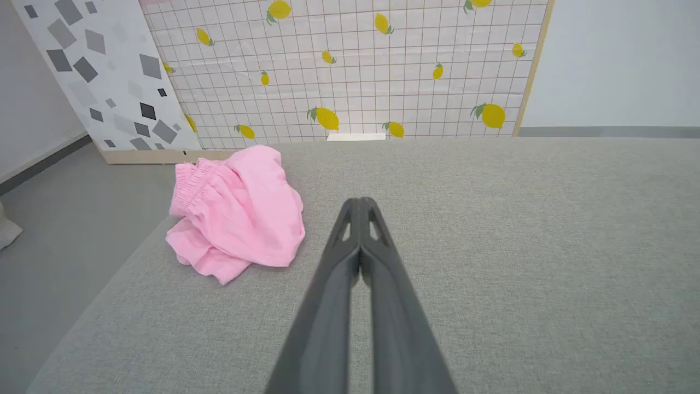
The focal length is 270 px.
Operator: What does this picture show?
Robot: The picture shows a dark gripper extending over a grey surface on which a crumpled pink cloth item lies, with patterned panels behind it.
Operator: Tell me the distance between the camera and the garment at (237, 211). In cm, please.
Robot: 28.3 centimeters
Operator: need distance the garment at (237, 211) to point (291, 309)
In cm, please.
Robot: 11.7 centimeters
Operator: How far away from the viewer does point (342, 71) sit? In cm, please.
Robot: 88.8 centimeters
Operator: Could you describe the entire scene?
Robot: A dark grey gripper with its tips together reaches over a grey, textured surface, and a crumpled pink fabric item with a gathered edge lies to the left. Behind the surface stand a panel with a grid and yellow lemons and another with scattered grey and black squares. Plain pale walls are visible on either side, and a darker grey floor appears at the left.
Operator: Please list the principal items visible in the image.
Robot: Gripper, pink cloth item, grey surface, patterned panels, wall.
